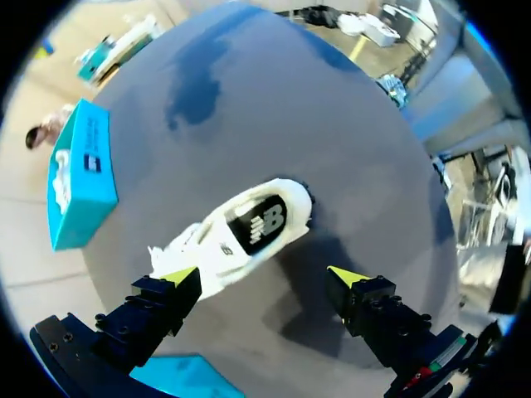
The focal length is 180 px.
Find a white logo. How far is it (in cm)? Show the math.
Location: (264, 225)
Edge pixels: (250, 233), (281, 212)
Size in pixels = √((281 - 250)² + (233 - 212)²) = 37 px
Real size ≈ 4.9 cm
Depth = focal length · real size / size in pixels = 180 · 4.9 / 37 = 23.8 cm
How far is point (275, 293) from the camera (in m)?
0.26
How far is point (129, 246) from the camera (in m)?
0.30
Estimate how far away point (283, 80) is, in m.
0.28
